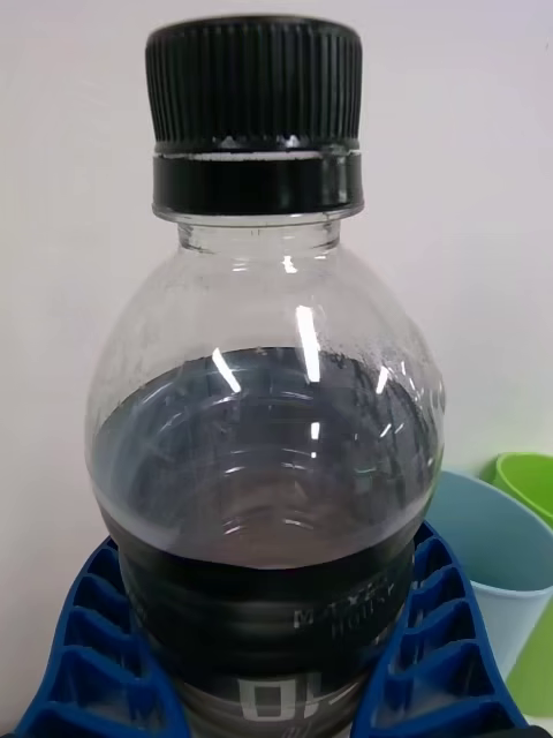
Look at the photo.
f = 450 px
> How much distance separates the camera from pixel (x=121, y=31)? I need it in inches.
Its depth is about 9.2 in.
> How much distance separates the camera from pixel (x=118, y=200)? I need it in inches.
Its depth is about 10.3 in.
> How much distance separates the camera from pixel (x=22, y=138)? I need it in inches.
Its depth is about 9.2 in.
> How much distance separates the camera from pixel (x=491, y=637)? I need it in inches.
Its depth is about 12.7 in.
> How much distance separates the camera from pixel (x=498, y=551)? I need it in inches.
Its depth is about 16.6 in.
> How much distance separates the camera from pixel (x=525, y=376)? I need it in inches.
Its depth is about 18.9 in.
